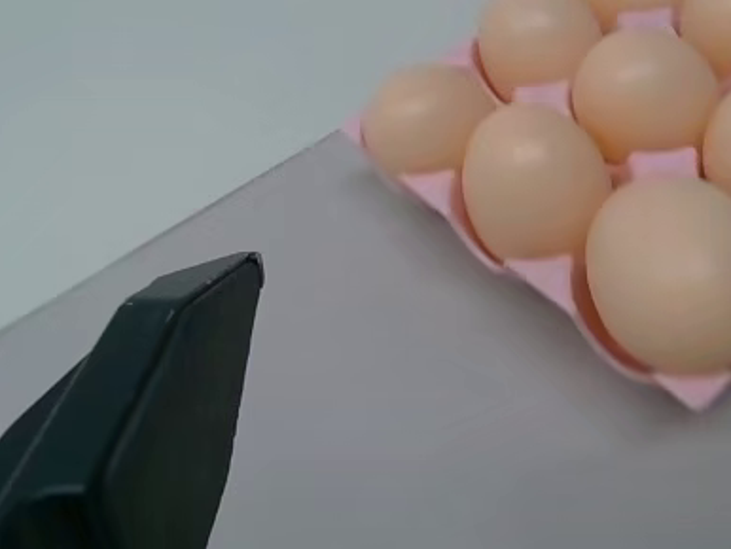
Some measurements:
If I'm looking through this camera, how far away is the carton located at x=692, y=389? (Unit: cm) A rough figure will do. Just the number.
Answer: 16
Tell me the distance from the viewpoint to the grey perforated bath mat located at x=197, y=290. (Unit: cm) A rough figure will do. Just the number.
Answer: not in the image
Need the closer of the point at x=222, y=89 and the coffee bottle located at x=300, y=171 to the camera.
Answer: not found
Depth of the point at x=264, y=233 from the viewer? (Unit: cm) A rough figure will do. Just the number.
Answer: 25
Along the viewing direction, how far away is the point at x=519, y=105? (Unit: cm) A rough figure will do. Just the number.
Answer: 20
